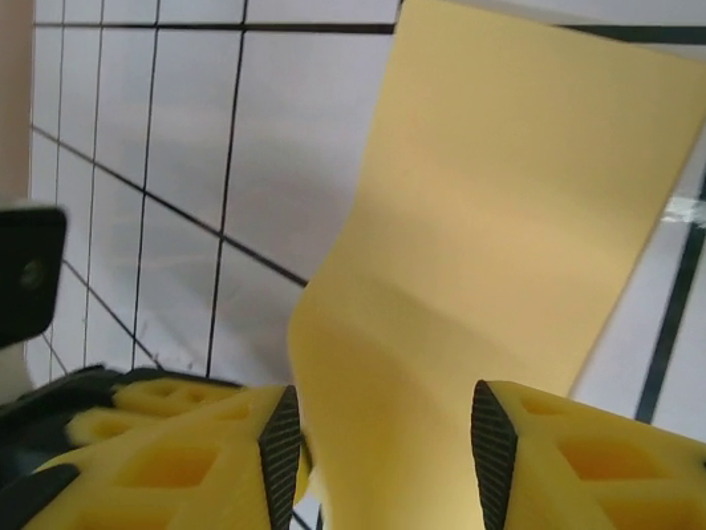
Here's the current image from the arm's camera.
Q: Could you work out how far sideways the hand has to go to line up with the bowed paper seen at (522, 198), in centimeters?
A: The side-to-side move that centers the gripper on the bowed paper seen at (522, 198) is 4 centimeters right.
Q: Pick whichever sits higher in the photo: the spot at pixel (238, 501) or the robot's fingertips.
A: The robot's fingertips are higher in the photo.
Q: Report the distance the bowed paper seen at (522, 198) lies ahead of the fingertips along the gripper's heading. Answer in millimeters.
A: The forward offset of the bowed paper seen at (522, 198) from the gripper's fingertips along the gripper's pointing direction is 62 millimeters.
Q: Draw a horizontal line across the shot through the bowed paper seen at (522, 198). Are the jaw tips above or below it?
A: The jaw tips appear below the bowed paper seen at (522, 198) in the shot.
